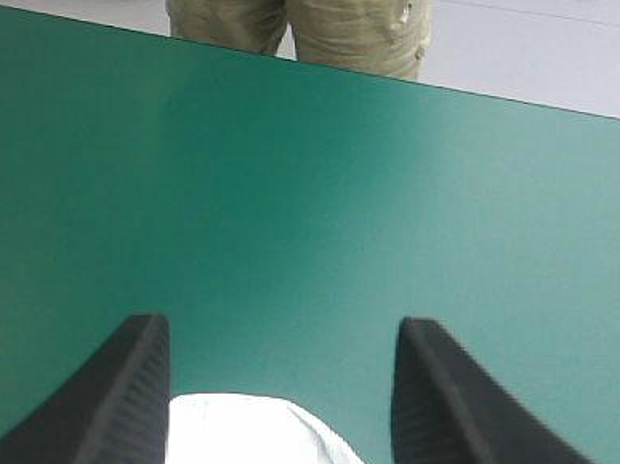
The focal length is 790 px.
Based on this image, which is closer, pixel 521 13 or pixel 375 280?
pixel 375 280

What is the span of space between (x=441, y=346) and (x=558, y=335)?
485 millimetres

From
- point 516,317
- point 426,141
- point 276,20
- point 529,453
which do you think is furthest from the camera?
point 276,20

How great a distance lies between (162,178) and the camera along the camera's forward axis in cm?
66.9

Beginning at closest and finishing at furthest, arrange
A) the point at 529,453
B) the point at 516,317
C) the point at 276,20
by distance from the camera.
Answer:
the point at 529,453
the point at 516,317
the point at 276,20

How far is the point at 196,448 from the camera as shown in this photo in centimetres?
49.1

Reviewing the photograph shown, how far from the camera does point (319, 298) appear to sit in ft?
1.906

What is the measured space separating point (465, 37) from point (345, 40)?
51.70 inches

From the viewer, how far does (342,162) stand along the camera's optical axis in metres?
0.690

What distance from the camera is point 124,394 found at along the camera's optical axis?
9.4 cm

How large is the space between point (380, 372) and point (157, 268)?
18.3 cm

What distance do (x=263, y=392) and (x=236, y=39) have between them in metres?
0.694

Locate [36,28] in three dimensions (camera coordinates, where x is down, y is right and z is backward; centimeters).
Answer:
(-22.1, -29.7, -83.4)

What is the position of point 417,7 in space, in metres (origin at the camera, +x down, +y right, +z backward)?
(-0.286, 0.137, -0.995)

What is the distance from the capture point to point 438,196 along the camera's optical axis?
0.663 m

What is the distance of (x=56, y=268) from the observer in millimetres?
592

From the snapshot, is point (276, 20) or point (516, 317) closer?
point (516, 317)

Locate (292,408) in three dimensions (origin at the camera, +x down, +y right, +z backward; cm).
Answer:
(11.1, -1.1, -51.1)

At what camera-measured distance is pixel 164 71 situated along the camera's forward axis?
2.573 feet

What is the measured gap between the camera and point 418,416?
0.107 meters

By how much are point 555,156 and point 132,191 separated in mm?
368

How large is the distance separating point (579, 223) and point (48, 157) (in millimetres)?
447

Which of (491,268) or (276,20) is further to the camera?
(276,20)
